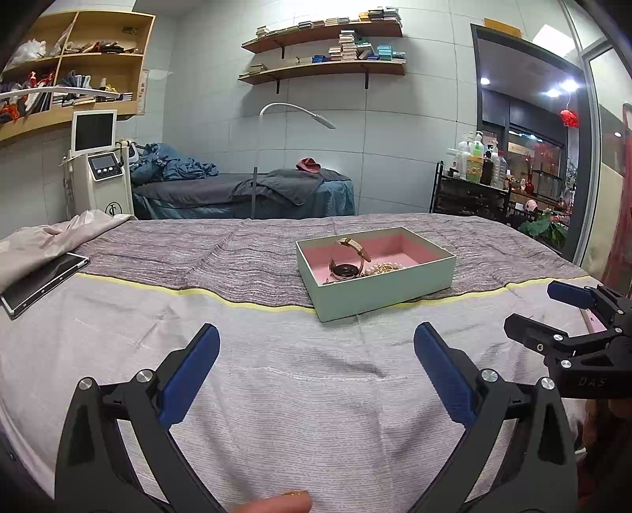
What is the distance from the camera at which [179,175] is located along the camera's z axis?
1597 mm

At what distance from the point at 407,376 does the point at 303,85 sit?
72.67 inches

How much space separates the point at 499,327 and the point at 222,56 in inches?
101.78

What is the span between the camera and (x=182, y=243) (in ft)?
1.530

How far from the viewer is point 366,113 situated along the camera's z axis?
136.6 cm

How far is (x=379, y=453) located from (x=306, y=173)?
1096 mm

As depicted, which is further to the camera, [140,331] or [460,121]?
[460,121]

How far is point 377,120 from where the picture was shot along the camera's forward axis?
4.446 ft

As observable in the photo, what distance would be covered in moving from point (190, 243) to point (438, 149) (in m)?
1.445

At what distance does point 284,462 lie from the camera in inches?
4.61

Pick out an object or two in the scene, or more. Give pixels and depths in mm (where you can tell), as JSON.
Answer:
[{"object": "tablet", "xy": [43, 280]}, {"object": "watch", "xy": [348, 268], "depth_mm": 372}, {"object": "bottle cart", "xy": [470, 193], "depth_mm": 877}, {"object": "massage bed", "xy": [244, 193], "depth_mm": 1046}, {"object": "pale green box", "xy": [389, 286], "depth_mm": 278}, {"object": "machine", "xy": [100, 170]}]

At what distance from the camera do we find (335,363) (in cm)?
20.8

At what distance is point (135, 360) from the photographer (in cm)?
17.4

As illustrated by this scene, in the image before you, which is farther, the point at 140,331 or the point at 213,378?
the point at 140,331

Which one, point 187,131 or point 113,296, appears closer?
point 113,296

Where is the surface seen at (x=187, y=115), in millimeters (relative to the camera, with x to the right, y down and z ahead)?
(-1319, -1444, 1947)

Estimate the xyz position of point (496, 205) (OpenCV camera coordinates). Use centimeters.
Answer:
(80.0, -22.1, 83.8)

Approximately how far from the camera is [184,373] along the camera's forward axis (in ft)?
0.232
